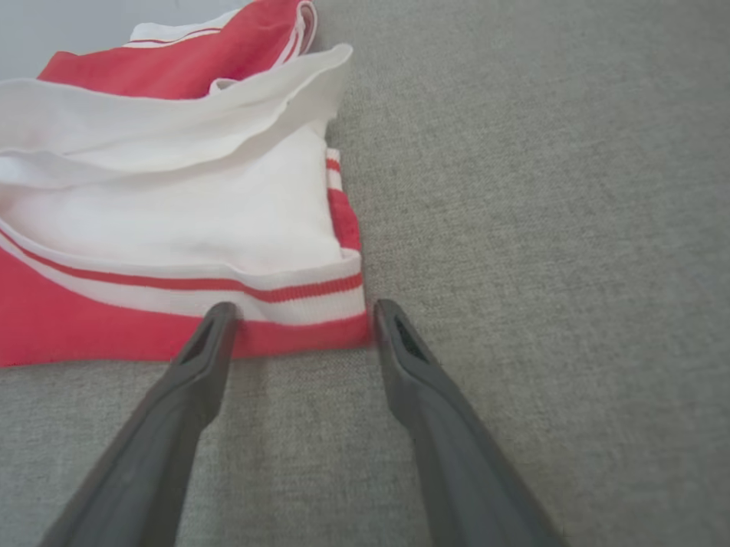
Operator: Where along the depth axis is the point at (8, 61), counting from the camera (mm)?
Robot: 418 mm or so.
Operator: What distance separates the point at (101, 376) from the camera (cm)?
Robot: Looks like 10.9 cm.
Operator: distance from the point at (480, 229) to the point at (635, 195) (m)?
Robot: Straight line: 0.043 m.
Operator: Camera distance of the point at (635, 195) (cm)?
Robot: I'd estimate 11.4 cm.
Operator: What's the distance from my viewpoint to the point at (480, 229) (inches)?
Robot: About 4.5 in.
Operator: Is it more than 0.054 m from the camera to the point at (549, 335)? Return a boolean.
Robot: true
